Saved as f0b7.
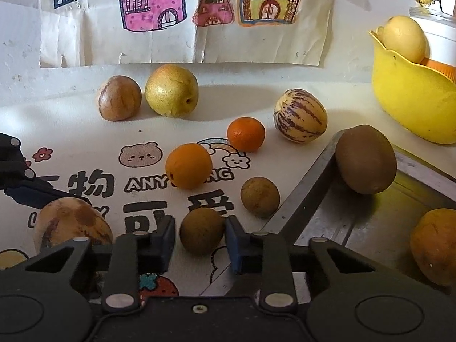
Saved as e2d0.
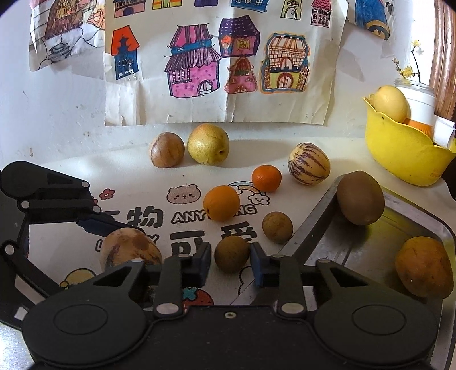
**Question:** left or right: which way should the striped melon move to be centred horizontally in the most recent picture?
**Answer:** Left

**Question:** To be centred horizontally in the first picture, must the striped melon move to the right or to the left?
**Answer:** Left

